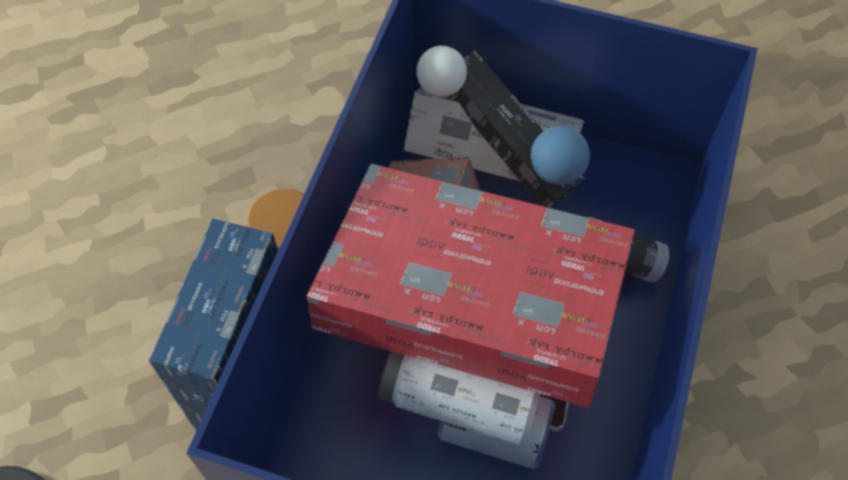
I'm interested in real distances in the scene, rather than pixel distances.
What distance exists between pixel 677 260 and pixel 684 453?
0.238m

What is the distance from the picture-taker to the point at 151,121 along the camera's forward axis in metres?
1.264

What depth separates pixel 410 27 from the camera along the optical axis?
116.3 centimetres

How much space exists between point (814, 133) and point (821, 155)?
1.37 inches

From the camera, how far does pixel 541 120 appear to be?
1.143 meters

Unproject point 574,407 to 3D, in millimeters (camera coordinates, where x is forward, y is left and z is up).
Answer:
(1064, -168, -187)

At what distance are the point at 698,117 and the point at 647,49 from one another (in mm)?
125

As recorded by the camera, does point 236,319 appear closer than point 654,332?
Yes

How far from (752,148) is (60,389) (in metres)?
0.898

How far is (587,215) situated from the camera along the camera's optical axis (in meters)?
1.186

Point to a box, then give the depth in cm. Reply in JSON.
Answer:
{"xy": [506, 128], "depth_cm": 111.3}

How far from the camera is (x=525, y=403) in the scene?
0.919 metres

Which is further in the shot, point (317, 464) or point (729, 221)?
point (729, 221)

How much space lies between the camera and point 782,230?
1177 mm

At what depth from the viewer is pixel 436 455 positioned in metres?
1.039

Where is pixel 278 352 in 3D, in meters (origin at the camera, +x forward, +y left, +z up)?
(0.989, 0.151, -0.116)

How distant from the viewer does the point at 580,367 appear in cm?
85.8

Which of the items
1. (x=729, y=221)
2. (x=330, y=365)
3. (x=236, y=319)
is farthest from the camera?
(x=729, y=221)

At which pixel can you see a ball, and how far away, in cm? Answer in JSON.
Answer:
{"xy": [441, 71], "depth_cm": 106.5}
